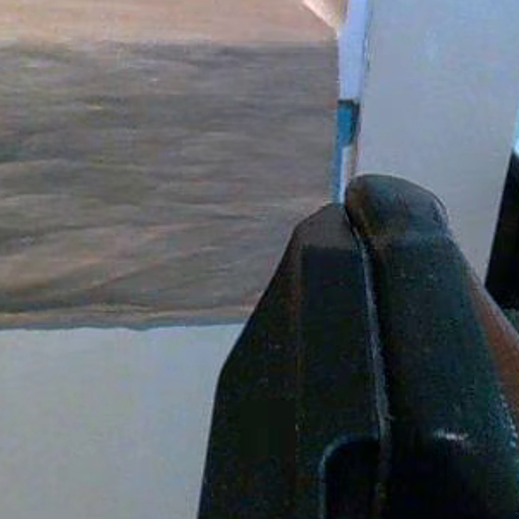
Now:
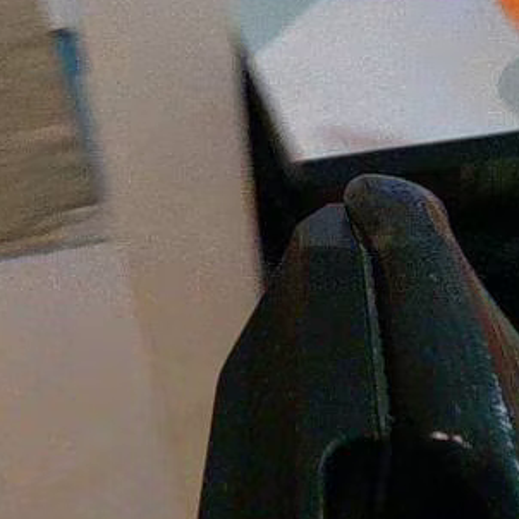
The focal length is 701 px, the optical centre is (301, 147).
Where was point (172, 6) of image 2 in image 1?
[463, 87]
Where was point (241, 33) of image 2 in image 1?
hidden
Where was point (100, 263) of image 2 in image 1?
hidden
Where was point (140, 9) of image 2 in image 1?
[430, 87]
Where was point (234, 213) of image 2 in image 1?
hidden
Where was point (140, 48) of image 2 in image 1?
[418, 127]
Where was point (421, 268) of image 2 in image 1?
on the gripper
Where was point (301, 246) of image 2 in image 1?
on the gripper
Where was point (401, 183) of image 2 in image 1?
on the gripper
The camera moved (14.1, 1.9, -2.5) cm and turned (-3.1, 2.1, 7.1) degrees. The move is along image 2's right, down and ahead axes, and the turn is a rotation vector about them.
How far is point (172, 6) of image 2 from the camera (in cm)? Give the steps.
Match in image 1: (463, 87)
Lens distortion: small
With the camera's turn undone = (463, 87) rotated by (3.1, -2.1, -7.1) degrees = (426, 31)
Disparity in x = 426 − 172 = 254 px
Pixels from centre = 426 − 301 = 125 px
Depth = (focal length × move right − pixels from centre × move ahead) ÷ disparity = (701 × 14.1 − 125 × (-2.5)) ÷ 254 = (9884.1 − (-312.5)) ÷ 254 = 10196.6 ÷ 254 = 40.1 cm
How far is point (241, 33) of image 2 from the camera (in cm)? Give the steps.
Match in image 1: hidden, so can't triangulate
Depth by eye ≈ 51.7 cm
